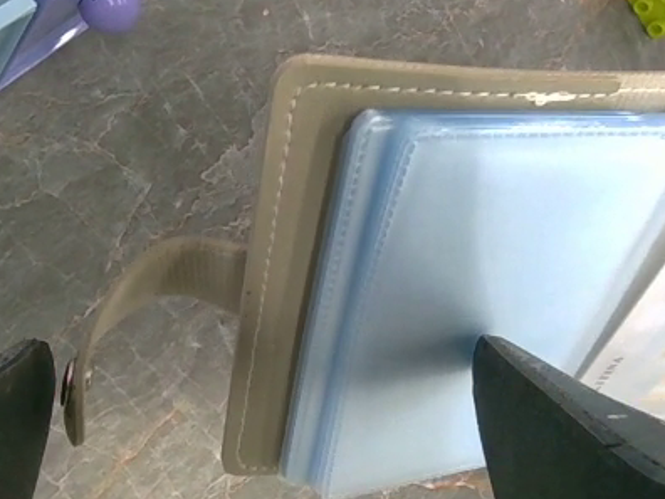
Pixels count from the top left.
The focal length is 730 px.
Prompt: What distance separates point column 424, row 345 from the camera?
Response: That's 140 millimetres.

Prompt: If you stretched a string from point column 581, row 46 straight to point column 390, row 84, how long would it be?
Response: approx 336 millimetres

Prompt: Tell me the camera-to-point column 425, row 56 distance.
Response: 345 millimetres.

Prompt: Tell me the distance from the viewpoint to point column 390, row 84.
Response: I'd estimate 112 millimetres.

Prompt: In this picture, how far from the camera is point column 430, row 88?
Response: Looks like 114 millimetres.

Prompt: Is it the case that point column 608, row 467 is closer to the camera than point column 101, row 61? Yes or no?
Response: Yes.

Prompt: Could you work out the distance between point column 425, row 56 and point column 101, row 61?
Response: Just about 155 millimetres.

